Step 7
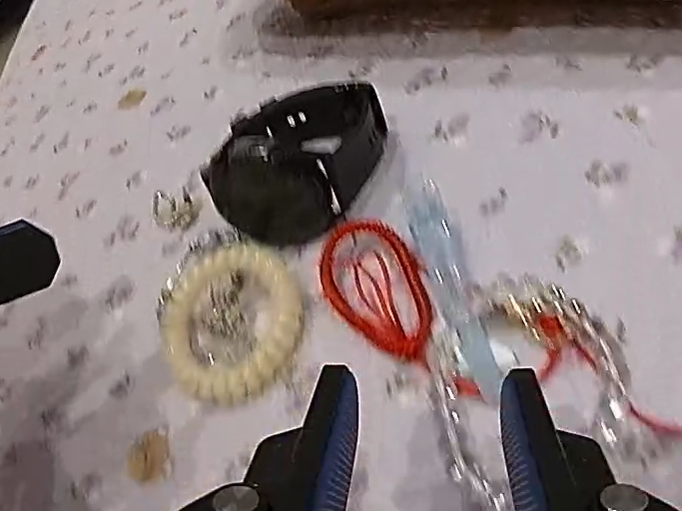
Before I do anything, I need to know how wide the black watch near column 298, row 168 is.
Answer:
roughly 71 mm
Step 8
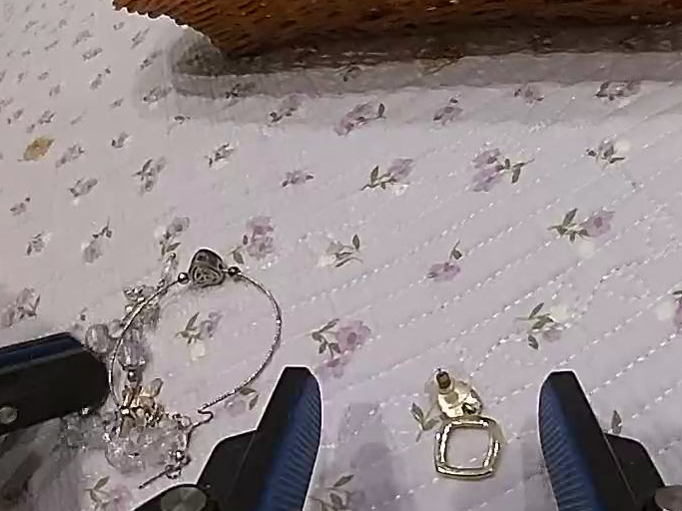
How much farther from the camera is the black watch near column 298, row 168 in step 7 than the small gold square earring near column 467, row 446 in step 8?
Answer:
70 mm
